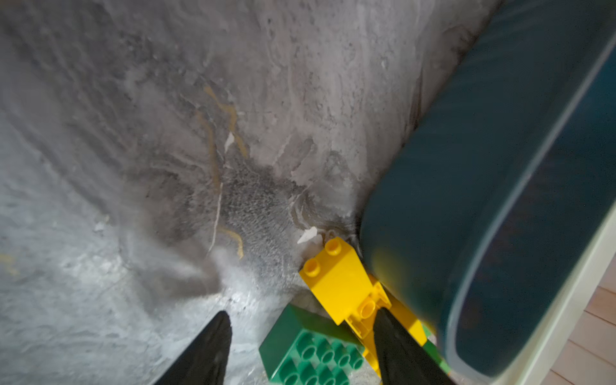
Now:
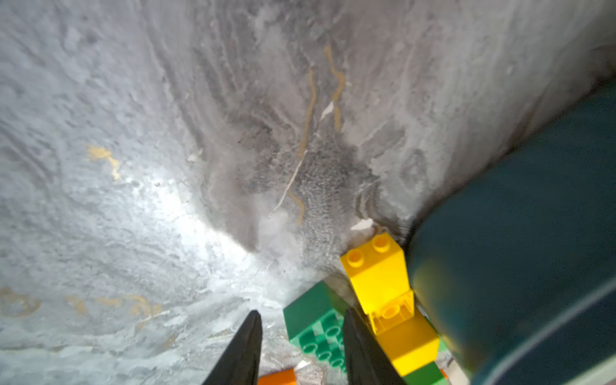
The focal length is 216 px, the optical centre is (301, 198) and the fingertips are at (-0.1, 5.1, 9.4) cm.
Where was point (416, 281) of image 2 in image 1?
[377, 271]
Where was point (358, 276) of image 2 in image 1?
[318, 285]
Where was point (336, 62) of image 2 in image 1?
[221, 98]
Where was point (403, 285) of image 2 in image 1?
[366, 279]
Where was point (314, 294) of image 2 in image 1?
[284, 320]
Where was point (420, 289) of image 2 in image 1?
[383, 278]
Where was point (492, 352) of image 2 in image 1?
[440, 312]
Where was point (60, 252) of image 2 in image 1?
out of view
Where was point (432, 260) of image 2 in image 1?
[378, 246]
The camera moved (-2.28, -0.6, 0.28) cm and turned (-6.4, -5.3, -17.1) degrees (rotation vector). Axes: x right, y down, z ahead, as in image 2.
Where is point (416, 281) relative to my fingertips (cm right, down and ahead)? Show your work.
In image 1: (377, 271)
Lens distortion: small
With the camera's turn undone = (377, 271) rotated by (6.4, 5.3, 17.1) degrees = (375, 269)
Disparity in x = 375 − 416 = -41 px
Pixels from centre = 375 − 301 = 74 px
Depth = (focal length × move right − pixels from centre × move ahead) / disparity = (216 × (-2.28) − 74 × 0.28) / (-41) = (-492.48 − 20.72) / (-41) = -513.2 / (-41) = 12.5 cm
Right of the camera ≈ 6.7 cm
Down from the camera ≈ 4.5 cm
From the fingertips = (right, down, depth) − fingertips = (6.7, 4.5, 12.5) − (-0.1, 5.1, 9.4) = (6.8, -0.6, 3.1) cm
Between the fingers? no
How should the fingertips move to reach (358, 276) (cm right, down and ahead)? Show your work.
In image 1: (318, 285)
Lens distortion: small
With the camera's turn undone = (318, 285) rotated by (6.4, 5.3, 17.1) degrees = (315, 263)
Disparity in x = 315 − 358 = -43 px
Pixels from centre = 315 − 301 = 14 px
Depth = (focal length × move right − pixels from centre × move ahead) / disparity = (216 × (-2.28) − 14 × 0.28) / (-43) = (-492.48 − 3.92) / (-43) = -496.4 / (-43) = 11.5 cm
Right of the camera ≈ 3.1 cm
Down from the camera ≈ 3.8 cm
From the fingertips = (right, down, depth) − fingertips = (3.1, 3.8, 11.5) − (-0.1, 5.1, 9.4) = (3.2, -1.3, 2.1) cm
Between the fingers? no
